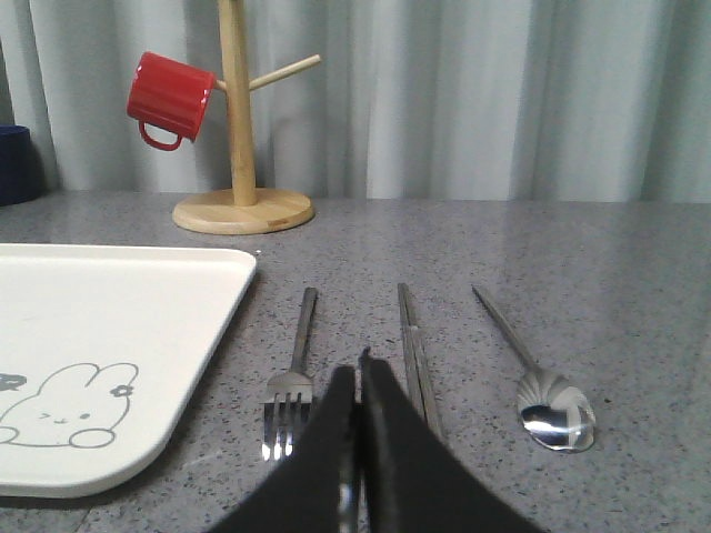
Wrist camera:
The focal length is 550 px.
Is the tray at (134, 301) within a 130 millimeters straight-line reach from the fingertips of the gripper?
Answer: No.
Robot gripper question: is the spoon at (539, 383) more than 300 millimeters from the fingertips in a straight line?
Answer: No.
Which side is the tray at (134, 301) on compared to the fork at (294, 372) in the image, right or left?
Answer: left
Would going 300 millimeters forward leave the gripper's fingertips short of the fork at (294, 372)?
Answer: No.
